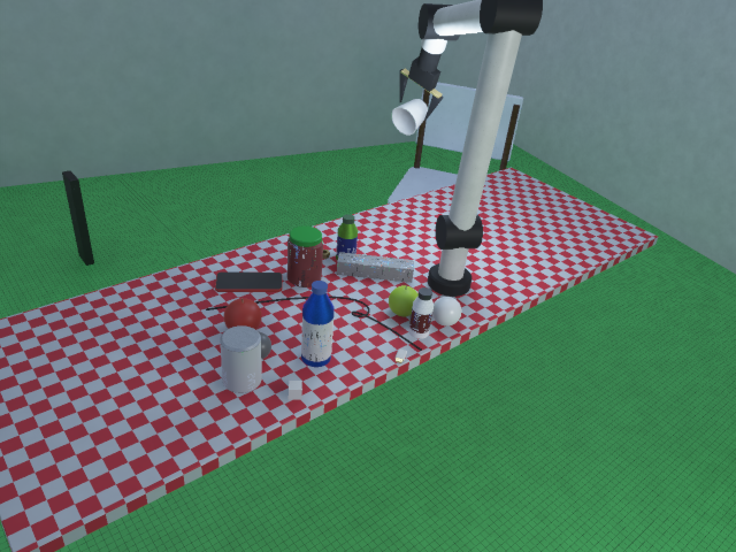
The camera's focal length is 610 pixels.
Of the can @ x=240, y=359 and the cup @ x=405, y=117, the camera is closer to the can.
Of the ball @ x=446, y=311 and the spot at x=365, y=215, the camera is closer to the ball @ x=446, y=311.
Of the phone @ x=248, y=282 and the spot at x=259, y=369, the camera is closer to the spot at x=259, y=369.
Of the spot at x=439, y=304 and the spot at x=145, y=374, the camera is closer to the spot at x=145, y=374.
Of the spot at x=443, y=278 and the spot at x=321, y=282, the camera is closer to the spot at x=321, y=282.
